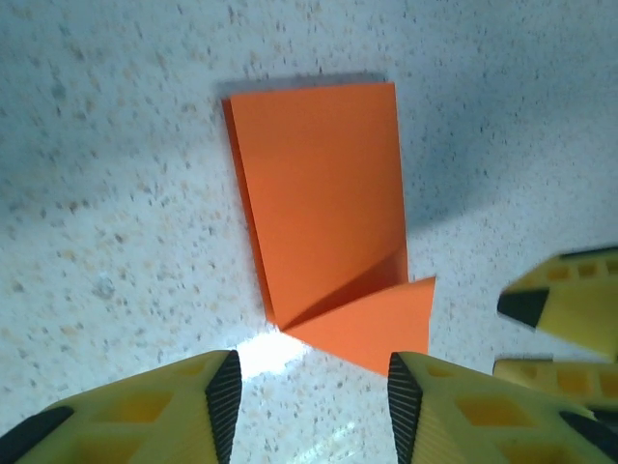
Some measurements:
[request] Can you confirm the jaws are lined up with the orange paper near (316, 150) to within 0.04 m? (yes/no)
[reply] yes
[request] how far ahead along the gripper direction is the orange paper near (316, 150)
(in m)
[reply] about 0.113 m
